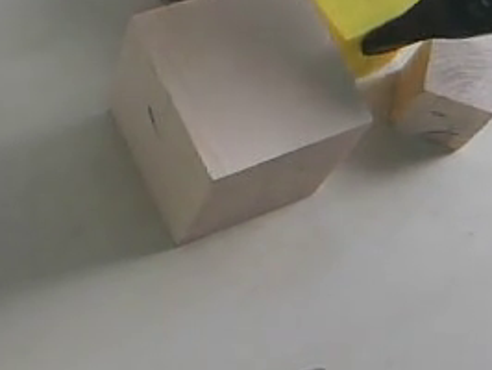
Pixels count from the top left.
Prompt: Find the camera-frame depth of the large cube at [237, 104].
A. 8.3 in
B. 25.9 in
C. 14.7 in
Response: C

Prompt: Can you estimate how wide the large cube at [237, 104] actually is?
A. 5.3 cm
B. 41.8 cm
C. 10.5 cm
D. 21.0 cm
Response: C

